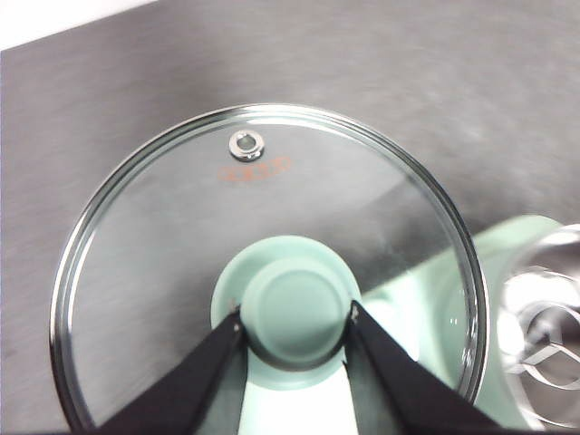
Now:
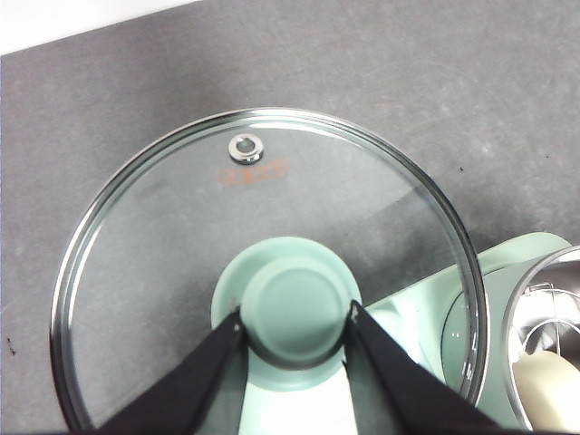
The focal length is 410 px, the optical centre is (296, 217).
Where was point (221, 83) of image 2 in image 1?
[204, 77]
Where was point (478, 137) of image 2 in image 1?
[466, 121]
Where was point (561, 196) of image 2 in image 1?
[552, 177]
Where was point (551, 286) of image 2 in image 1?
[544, 269]
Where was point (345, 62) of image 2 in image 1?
[330, 50]
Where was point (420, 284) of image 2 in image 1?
[414, 271]
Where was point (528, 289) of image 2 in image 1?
[520, 271]
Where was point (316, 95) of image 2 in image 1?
[302, 85]
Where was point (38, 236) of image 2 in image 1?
[25, 239]
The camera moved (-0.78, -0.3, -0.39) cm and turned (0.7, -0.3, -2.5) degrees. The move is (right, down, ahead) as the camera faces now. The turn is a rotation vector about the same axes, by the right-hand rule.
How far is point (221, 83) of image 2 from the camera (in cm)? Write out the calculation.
In image 1: (204, 77)
Lens distortion: small
Without the rotation = (204, 77) rotated by (-0.7, 0.3, 2.5) degrees = (213, 79)
Parallax in x = 213 - 221 = -8 px, too small to triangulate
Depth by eye ≈ 43.7 cm
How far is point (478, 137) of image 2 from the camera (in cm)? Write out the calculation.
In image 1: (466, 121)
Lens distortion: small
Without the rotation = (466, 121) rotated by (-0.7, 0.3, 2.5) degrees = (472, 134)
Parallax in x = 472 - 478 = -6 px, too small to triangulate
Depth by eye ≈ 45.5 cm
